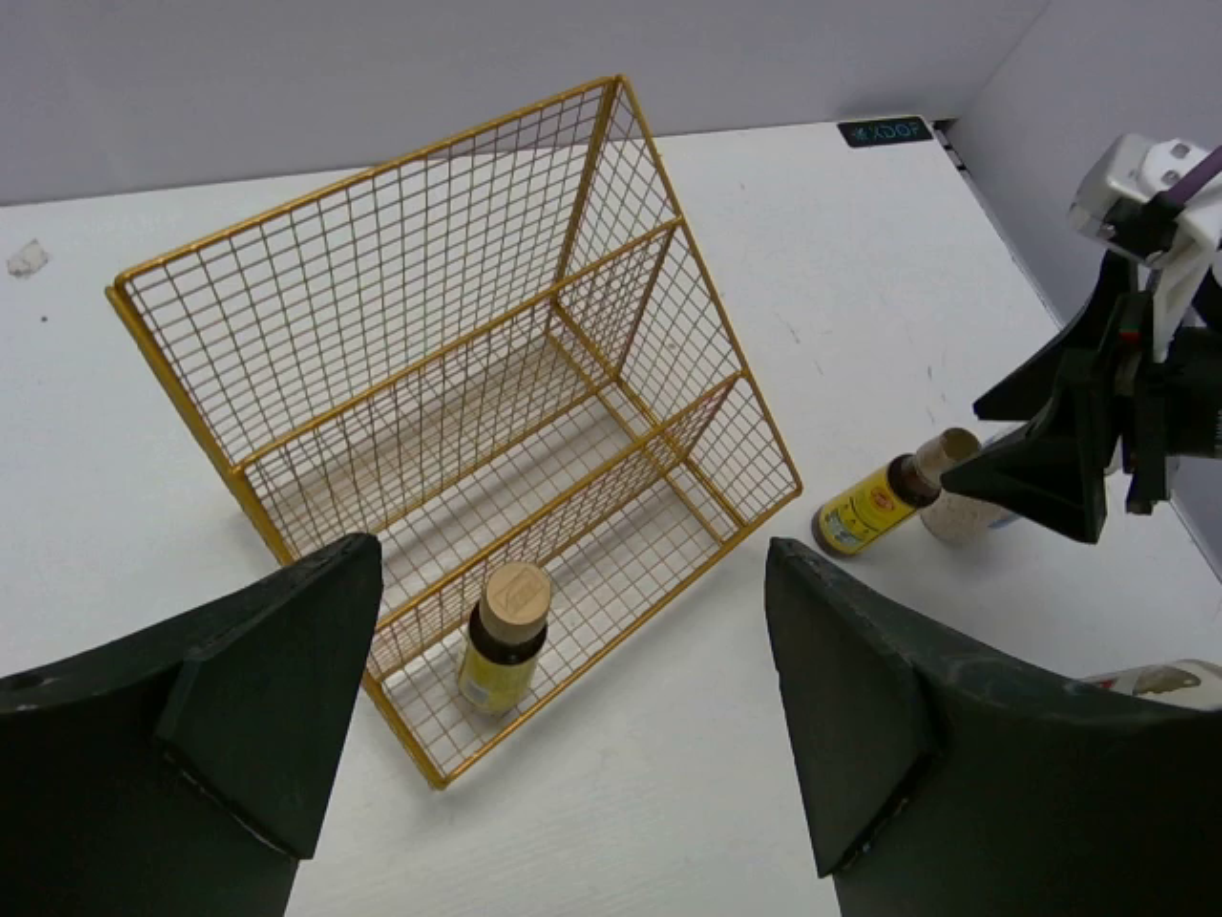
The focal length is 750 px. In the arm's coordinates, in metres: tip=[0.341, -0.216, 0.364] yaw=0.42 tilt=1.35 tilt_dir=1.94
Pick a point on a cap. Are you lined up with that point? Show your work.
Cap: pixel (516, 600)
Going straight down, the gripper lands at: (458, 743)
Error right in the image ~ 0.010 m
Error up in the image ~ 0.036 m
Image right, in the arm's axes = (cos(yaw), sin(yaw)) = (cos(0.42), sin(0.42)) = (0.913, 0.408)
Image up, in the arm's axes = (-sin(yaw), cos(yaw)) = (-0.408, 0.913)
Move = error right * image right + error up * image up = 0.010 * (0.913, 0.408) + 0.036 * (-0.408, 0.913) = (-0.006, 0.037) m
New position = tip + move = (0.341, -0.216) + (-0.006, 0.037) = (0.335, -0.179) m
Distance to move = sqrt((-0.006)**2 + 0.037**2) = 0.037 m
Lined up (within 0.02 m)? 0.037 >= 0.02, so no
